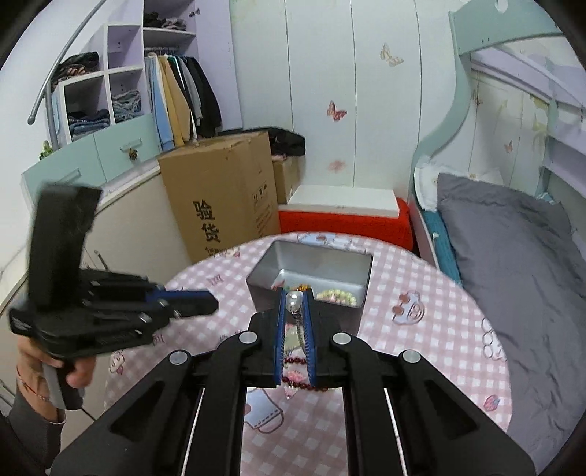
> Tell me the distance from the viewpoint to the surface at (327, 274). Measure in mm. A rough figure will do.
Its depth is about 338mm.
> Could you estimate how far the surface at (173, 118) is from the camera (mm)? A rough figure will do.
933mm or so.
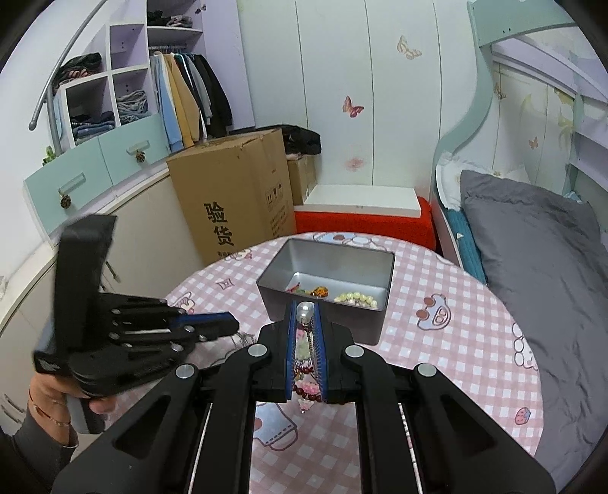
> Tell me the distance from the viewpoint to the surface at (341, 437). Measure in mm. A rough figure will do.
Its depth is about 165mm.
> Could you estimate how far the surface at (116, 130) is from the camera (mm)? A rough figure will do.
670mm or so.
